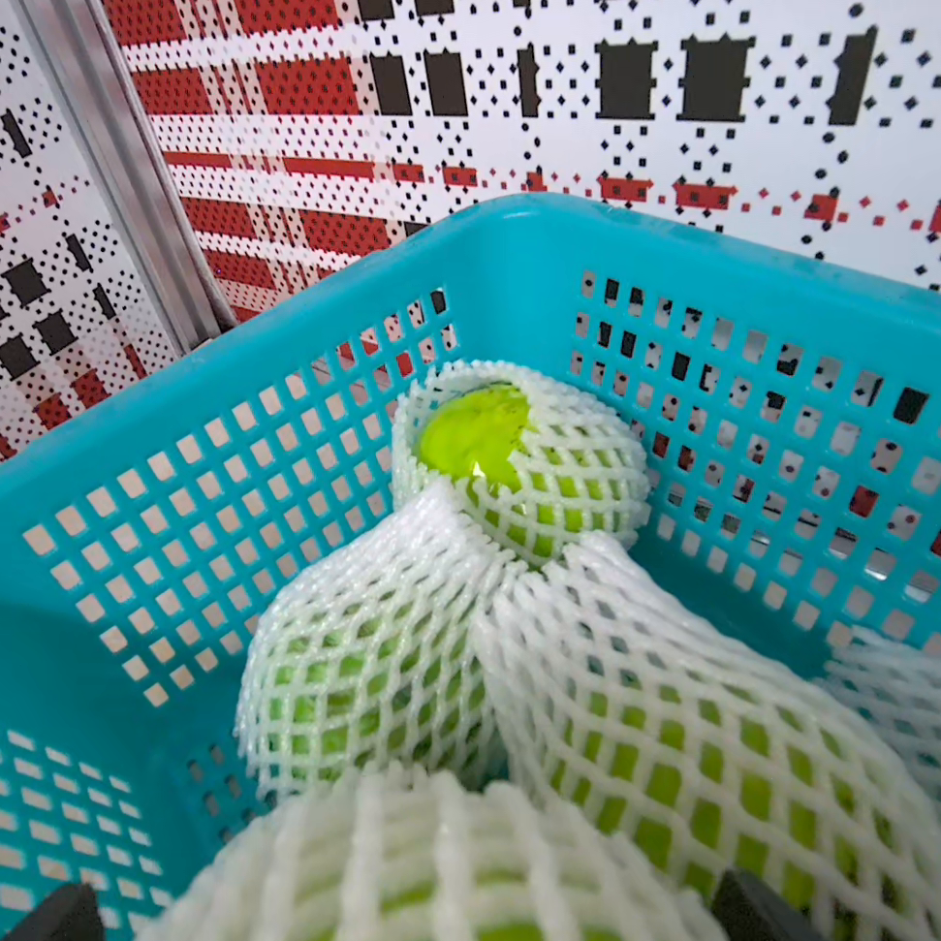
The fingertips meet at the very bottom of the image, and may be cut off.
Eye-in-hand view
* **tool tip to the fruit @ x=677, y=733 along axis:** 3.8 cm
* **TCP correction for the fruit @ x=677, y=733:** 5.5 cm to the right, 0.2 cm up
